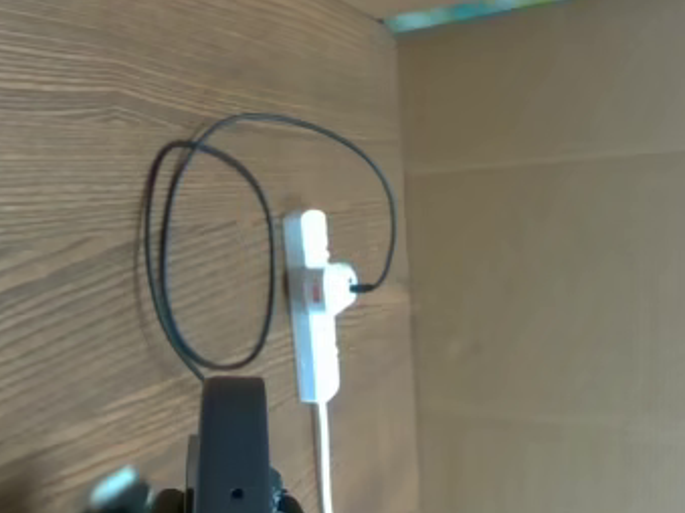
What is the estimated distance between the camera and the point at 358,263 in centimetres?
88.0

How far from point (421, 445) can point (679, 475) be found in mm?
353

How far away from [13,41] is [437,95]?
0.729 meters

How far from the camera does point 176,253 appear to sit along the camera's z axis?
52.1 cm

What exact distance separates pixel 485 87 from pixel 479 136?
0.068m

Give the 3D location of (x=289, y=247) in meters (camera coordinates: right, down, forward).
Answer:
(-0.058, -0.009, 0.694)

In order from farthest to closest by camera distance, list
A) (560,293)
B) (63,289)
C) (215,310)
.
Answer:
(560,293)
(215,310)
(63,289)

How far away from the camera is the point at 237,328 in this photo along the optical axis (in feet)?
1.975

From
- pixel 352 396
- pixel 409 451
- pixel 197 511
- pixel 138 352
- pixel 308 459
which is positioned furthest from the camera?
pixel 409 451

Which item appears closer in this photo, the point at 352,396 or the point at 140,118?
the point at 140,118

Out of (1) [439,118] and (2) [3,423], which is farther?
(1) [439,118]

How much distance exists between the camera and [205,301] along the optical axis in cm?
55.5

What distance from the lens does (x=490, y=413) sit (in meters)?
1.034

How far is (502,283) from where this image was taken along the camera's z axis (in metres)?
1.009

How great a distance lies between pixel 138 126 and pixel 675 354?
2.533 ft

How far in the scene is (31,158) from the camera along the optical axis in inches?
15.30

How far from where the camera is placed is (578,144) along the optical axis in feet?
3.125

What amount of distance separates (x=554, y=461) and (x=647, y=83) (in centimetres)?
53.3

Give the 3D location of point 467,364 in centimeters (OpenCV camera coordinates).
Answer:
(18.6, 16.7, 103.9)

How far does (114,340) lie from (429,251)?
0.667 metres

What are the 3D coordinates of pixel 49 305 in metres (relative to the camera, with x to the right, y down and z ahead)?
(-0.187, 0.031, 0.397)

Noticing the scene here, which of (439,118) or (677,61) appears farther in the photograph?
(439,118)

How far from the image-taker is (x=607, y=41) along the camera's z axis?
93.0 cm
